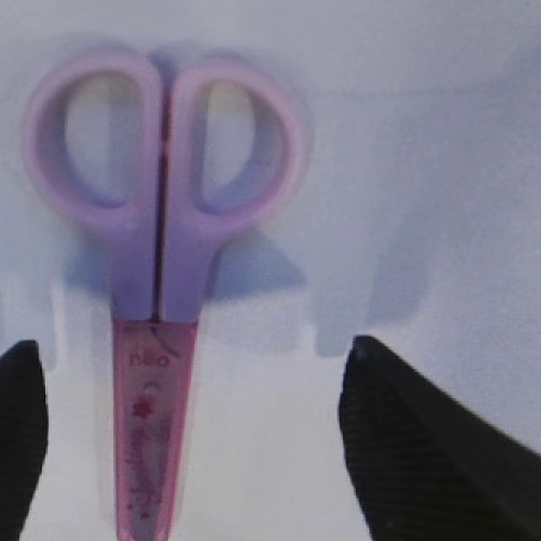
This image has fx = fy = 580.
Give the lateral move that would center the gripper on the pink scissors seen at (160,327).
0.006 metres left
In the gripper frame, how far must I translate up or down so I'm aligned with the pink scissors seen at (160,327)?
0.004 metres up
